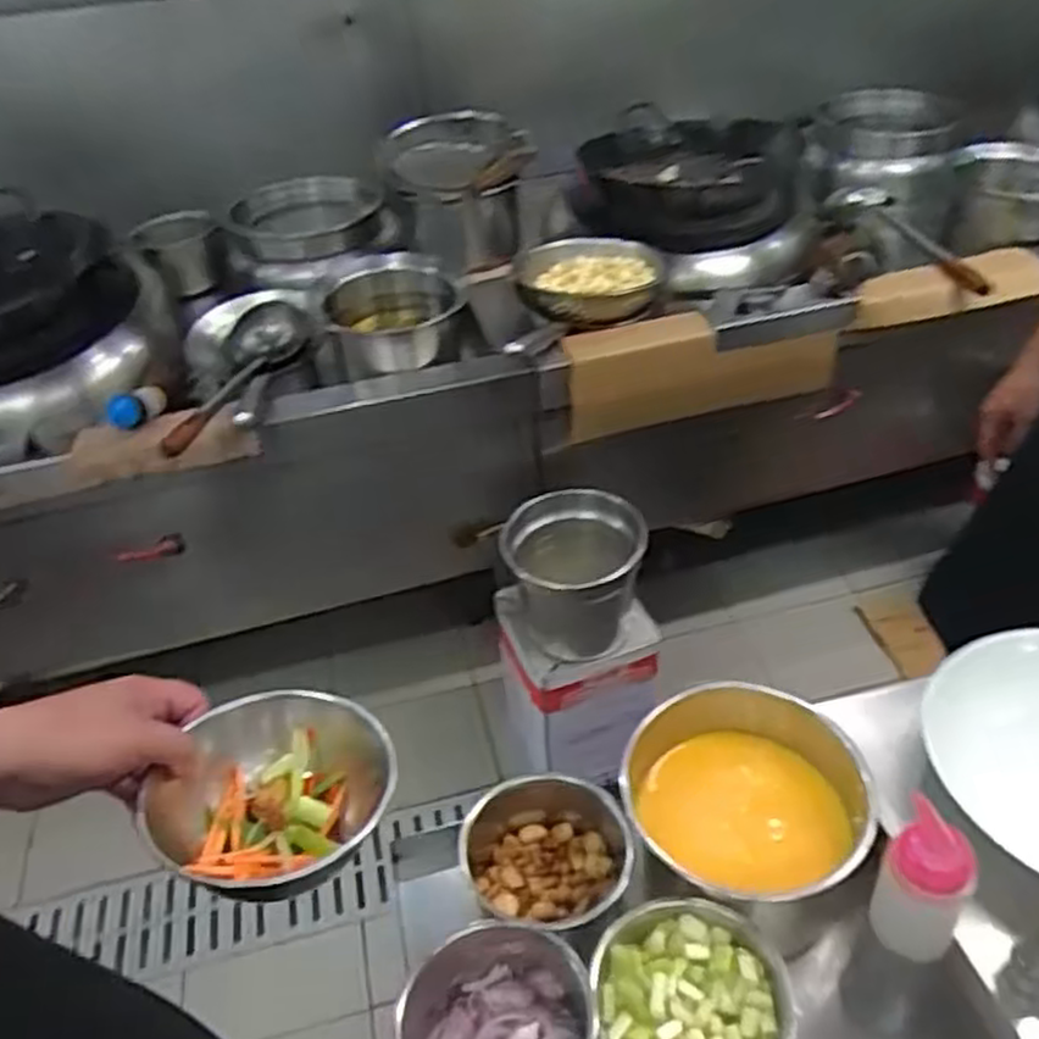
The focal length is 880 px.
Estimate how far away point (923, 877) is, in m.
0.553
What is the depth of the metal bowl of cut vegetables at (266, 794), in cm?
58.9
